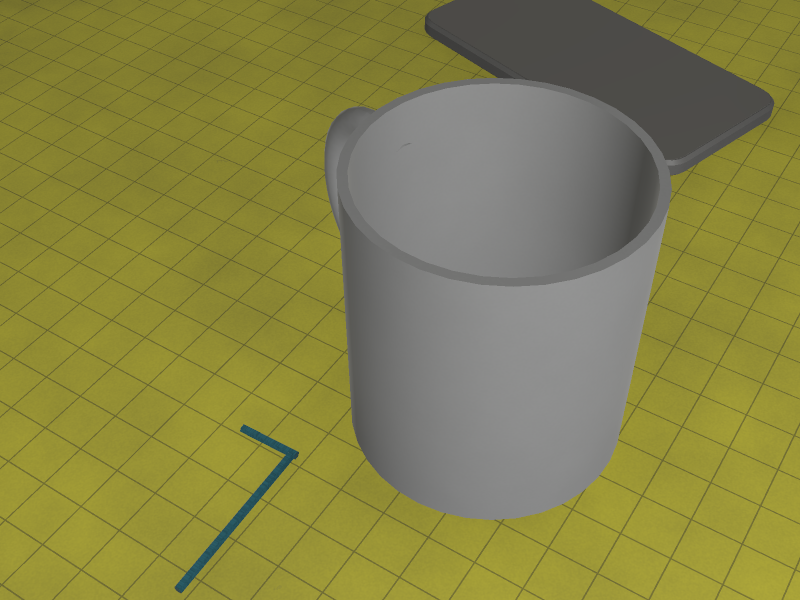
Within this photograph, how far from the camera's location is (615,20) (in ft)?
1.68

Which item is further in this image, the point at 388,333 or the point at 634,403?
the point at 634,403

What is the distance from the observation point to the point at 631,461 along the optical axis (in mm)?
339

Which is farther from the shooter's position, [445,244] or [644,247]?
[445,244]

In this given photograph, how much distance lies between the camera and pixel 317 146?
1.503 feet

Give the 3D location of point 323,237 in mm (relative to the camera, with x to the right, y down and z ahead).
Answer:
(-30, -24, 416)

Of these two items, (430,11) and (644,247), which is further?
(430,11)

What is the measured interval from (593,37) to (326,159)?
20.4 centimetres

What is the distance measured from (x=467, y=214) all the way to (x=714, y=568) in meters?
0.13

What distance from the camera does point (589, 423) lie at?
0.30 meters

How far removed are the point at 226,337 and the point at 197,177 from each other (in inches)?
3.69

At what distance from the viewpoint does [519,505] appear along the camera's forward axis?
0.32 meters

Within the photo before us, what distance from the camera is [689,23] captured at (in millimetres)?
527

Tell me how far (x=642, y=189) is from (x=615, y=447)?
8.9cm

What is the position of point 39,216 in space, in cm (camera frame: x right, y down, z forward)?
(-14.4, -3.3, 42.7)

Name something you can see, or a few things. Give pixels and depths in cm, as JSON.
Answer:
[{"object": "phone", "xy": [608, 69], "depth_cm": 48.3}, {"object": "hex key", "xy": [245, 507], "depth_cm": 32.5}]

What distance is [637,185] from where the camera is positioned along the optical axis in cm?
30.4

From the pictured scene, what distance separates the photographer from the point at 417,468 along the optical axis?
0.32m
